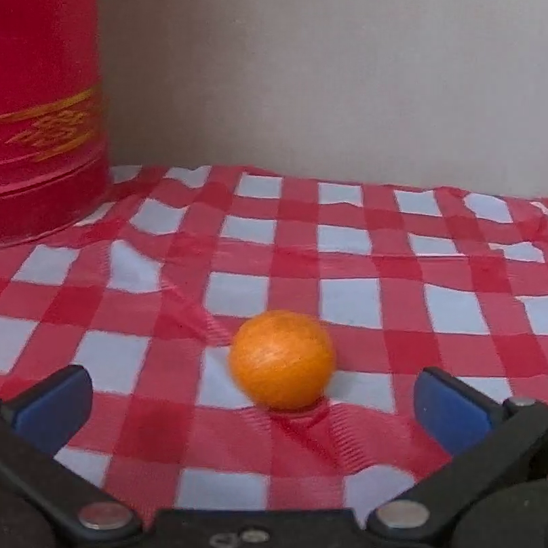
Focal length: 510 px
**Question:** Does a 1.5 centimetres opening suffice to grasp the orange seen at [281, 359] across its width? (Y/N)
**Answer:** N

**Question:** Give the depth of the orange seen at [281, 359] relative to the camera. (Unit: centimetres)
**Answer:** 17.0 centimetres

